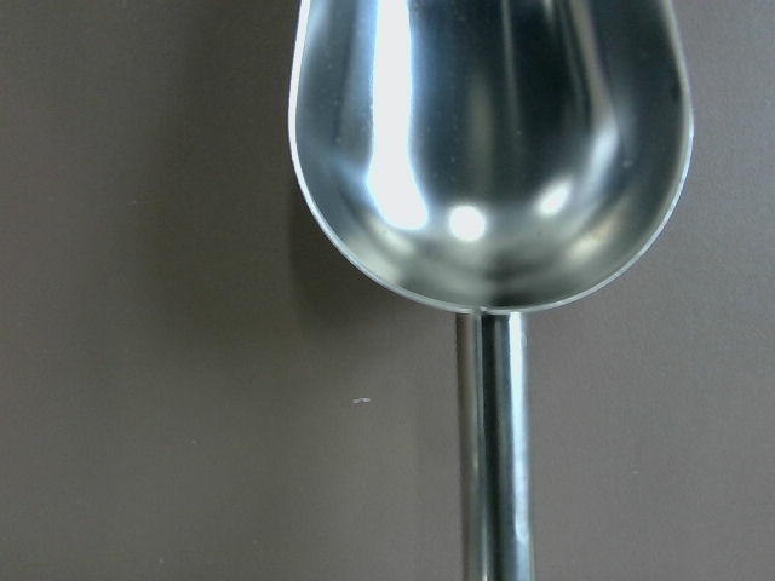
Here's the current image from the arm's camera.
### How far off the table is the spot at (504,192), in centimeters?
3.0

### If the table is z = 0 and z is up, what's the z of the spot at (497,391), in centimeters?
3.5

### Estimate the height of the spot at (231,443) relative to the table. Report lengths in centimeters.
0.0

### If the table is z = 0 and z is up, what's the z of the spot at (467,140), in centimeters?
2.7

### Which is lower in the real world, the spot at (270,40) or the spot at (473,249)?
spot at (270,40)

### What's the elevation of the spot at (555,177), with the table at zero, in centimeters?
2.8

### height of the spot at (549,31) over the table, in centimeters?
2.4

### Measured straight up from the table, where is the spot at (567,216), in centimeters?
3.1

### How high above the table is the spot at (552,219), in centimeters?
3.1

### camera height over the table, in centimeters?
17.8

